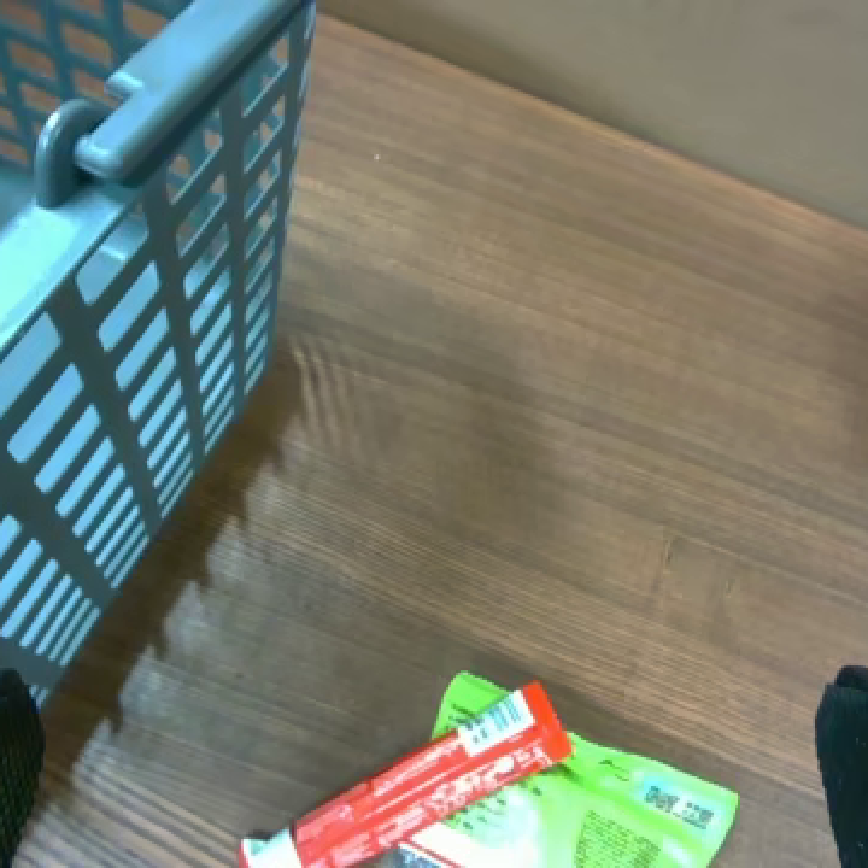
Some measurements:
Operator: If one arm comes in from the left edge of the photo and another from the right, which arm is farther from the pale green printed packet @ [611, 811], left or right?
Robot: Left
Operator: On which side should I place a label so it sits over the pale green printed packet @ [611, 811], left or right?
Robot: Right
